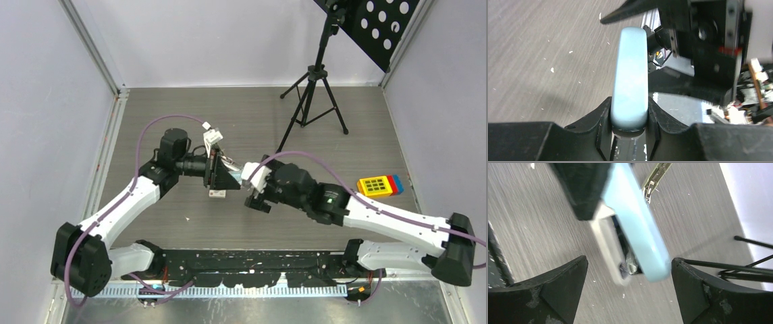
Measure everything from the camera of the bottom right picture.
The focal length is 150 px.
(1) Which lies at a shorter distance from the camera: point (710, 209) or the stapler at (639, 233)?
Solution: the stapler at (639, 233)
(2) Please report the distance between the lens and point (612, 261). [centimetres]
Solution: about 11 centimetres
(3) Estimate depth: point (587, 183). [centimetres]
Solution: about 9 centimetres
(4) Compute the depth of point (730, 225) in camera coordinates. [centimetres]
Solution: about 52 centimetres
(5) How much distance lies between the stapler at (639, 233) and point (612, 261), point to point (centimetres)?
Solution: about 3 centimetres
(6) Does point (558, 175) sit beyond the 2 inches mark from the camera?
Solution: yes
